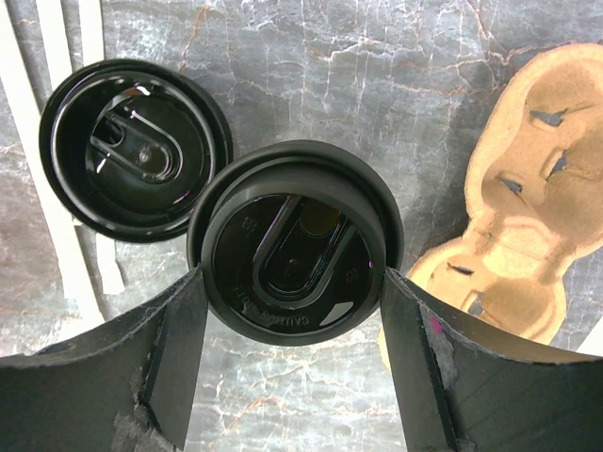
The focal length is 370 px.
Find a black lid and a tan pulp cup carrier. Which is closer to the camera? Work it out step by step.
Black lid: at (135, 138), depth ≈ 19.2 cm
Tan pulp cup carrier: at (534, 171), depth ≈ 23.9 cm
Depths: 19.2 < 23.9
Answer: black lid
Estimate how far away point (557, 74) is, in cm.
19.2
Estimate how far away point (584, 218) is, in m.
0.22
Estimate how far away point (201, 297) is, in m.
0.13
